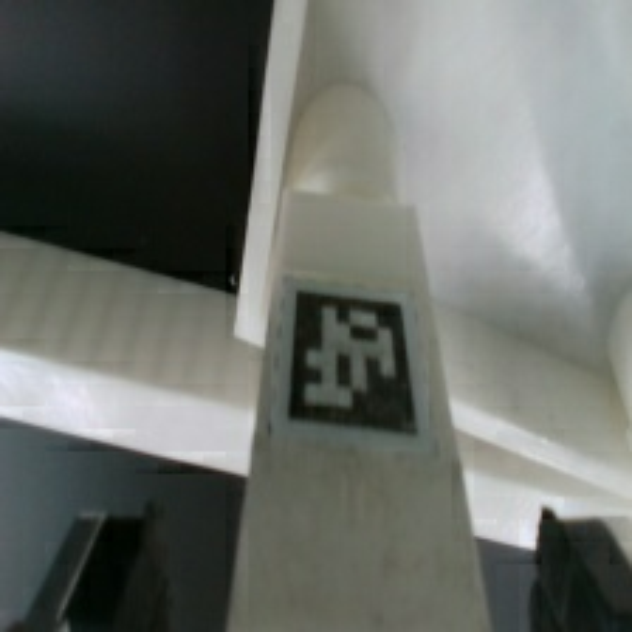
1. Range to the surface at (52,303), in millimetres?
151 mm.
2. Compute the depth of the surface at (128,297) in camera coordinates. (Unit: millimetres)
Depth: 158 mm.
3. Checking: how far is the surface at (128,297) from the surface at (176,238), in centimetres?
Close to 2.1 cm.
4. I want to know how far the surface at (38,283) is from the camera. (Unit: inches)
The surface at (38,283) sits about 6.0 in away.
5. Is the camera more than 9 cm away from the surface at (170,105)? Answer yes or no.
yes
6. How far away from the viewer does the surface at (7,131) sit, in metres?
0.144 m from the camera.
